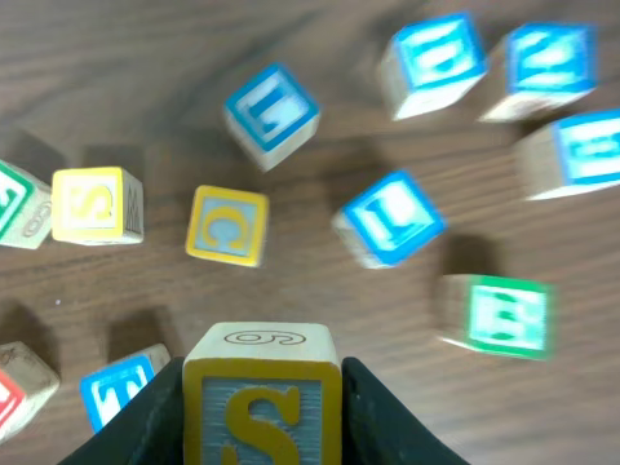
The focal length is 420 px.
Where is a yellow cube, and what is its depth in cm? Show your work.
Pixel: (229, 212)
Edge pixels: (191, 219), (265, 232)
Apparent size = sqrt((265 - 191)^2 + (232 - 219)^2) = 75 px
Physical size: about 3.1 cm
Depth = focal length * physical size / apparent size = 420 * 3.1 / 75 = 17.4 cm
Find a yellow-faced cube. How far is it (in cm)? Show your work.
Pixel: (97, 193)
Edge pixels: (96, 168), (99, 244)
Apparent size = sqrt((99 - 96)^2 + (244 - 168)^2) = 76 px
Physical size: about 3.2 cm
Depth = focal length * physical size / apparent size = 420 * 3.2 / 76 = 17.7 cm
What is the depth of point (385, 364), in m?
0.196
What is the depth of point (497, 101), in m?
0.193
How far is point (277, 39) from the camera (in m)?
0.216
